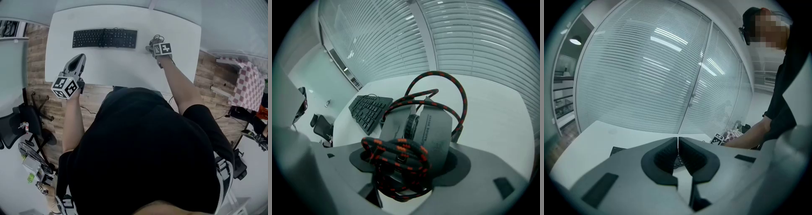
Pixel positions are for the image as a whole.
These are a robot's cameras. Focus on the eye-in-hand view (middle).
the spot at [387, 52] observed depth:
341 mm
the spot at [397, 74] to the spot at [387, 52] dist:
171 mm
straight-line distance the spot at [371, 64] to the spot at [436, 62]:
562 mm
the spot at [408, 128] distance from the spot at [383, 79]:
556 mm
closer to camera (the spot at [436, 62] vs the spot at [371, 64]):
the spot at [436, 62]
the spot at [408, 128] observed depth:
95 mm
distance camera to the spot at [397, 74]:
459 mm
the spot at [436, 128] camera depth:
78 mm
